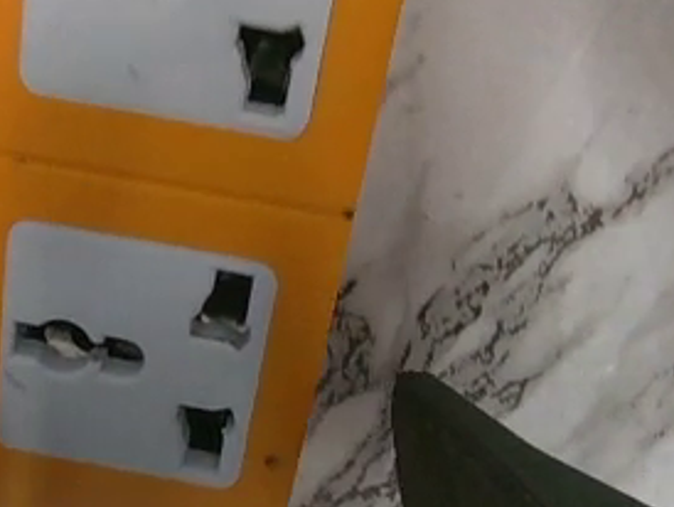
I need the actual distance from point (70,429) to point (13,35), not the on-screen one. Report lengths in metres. I get 0.051 metres.
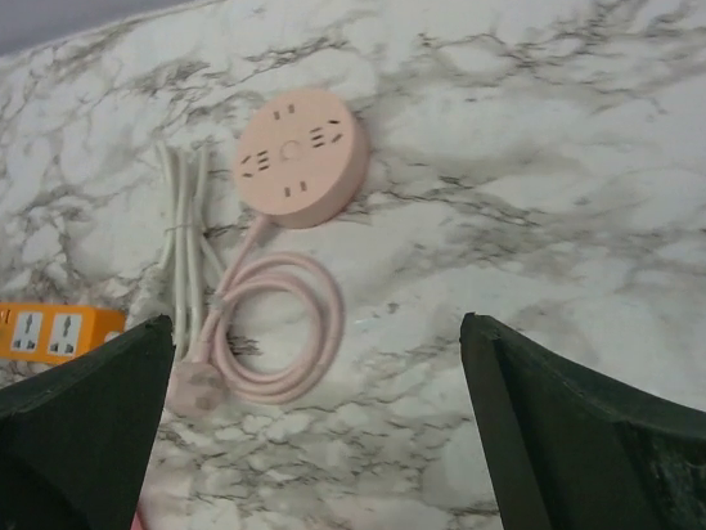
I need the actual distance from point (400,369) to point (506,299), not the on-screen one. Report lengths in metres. I get 0.078 metres.
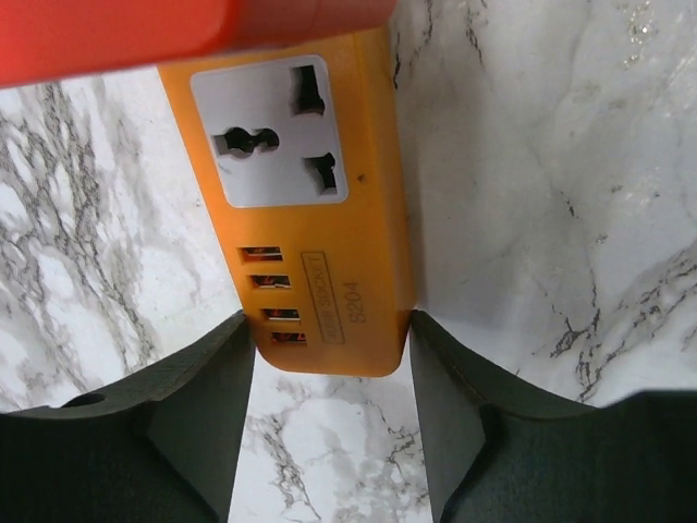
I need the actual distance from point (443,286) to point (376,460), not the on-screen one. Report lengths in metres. I get 0.121 metres.
